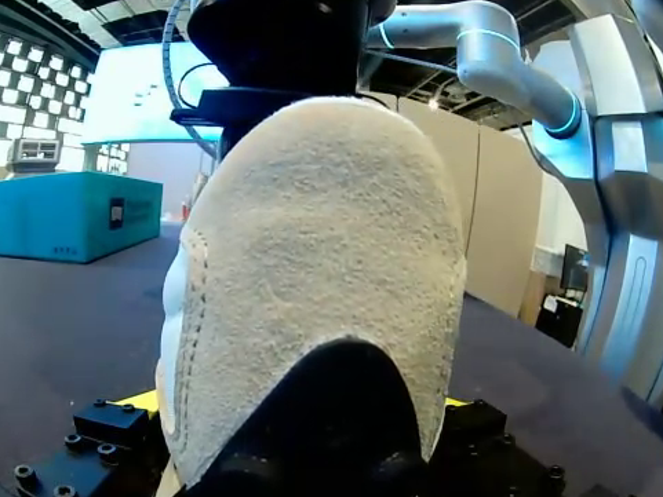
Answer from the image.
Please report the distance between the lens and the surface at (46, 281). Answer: Around 21.8 centimetres.
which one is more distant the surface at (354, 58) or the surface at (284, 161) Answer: The surface at (354, 58), it's more distant.
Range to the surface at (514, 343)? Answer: 26.8 centimetres, roughly.
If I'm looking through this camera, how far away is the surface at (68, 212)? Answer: Around 29.8 centimetres.
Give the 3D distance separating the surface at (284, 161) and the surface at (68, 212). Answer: The distance is about 44.4 centimetres.
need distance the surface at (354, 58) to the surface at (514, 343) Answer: 31.2 centimetres or so.
